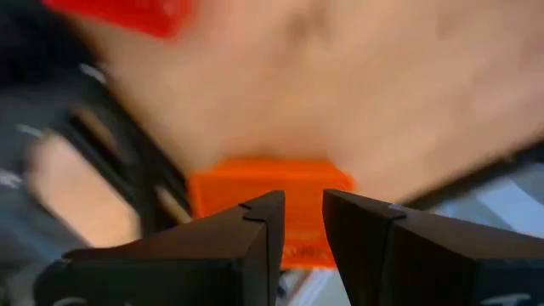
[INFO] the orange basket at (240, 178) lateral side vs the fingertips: left
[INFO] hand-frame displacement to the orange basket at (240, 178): left: 4.0 cm, down: 4.7 cm and forward: 12.7 cm
